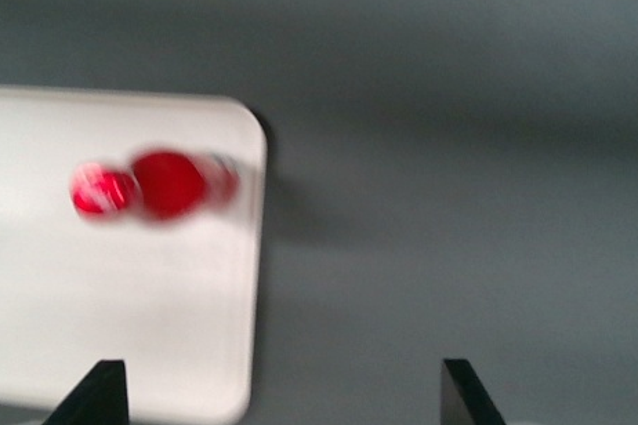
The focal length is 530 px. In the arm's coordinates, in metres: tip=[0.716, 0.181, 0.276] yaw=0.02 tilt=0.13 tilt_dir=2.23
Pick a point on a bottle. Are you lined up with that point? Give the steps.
Bottle: pixel (156, 188)
Spot straight below the gripper: (330, 243)
Gap right in the image: about -0.093 m
Gap up in the image: about 0.051 m
Image right, in the arm's axes = (cos(yaw), sin(yaw)) = (cos(0.02), sin(0.02)) = (1.000, 0.020)
Image up, in the arm's axes = (-sin(yaw), cos(yaw)) = (-0.020, 1.000)
Move = gap right * image right + gap up * image up = -0.093 * (1.000, 0.020) + 0.051 * (-0.020, 1.000) = (-0.094, 0.049) m
Goal = tip + move = (0.716, 0.181) + (-0.094, 0.049) = (0.622, 0.230) m
Distance to move = sqrt((-0.094)^2 + 0.049^2) = 0.106 m
Lined up (within 0.02 m)? 0.106 >= 0.02, so no
